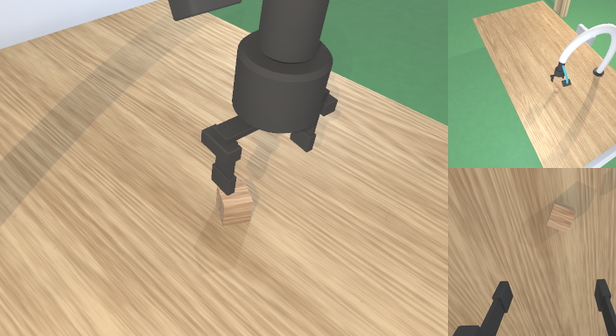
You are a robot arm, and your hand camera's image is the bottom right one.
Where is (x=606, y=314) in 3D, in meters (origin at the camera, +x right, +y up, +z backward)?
(0.059, -0.050, -0.096)

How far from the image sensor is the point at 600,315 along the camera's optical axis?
29.9 cm

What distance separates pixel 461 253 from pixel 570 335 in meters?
0.33

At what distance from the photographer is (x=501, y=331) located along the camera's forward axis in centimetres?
37.5

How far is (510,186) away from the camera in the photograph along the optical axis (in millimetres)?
196

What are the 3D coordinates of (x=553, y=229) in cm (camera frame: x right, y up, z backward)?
(3.7, 3.7, -21.5)

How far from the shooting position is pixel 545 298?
29.5 cm

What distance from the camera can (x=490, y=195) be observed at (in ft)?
0.68

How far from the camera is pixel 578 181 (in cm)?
17.5

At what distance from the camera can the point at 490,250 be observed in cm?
25.5

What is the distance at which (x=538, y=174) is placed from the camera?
7.14 inches

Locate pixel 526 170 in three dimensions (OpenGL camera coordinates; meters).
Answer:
(-0.006, 0.109, -0.183)

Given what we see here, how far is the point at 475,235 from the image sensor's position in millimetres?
245
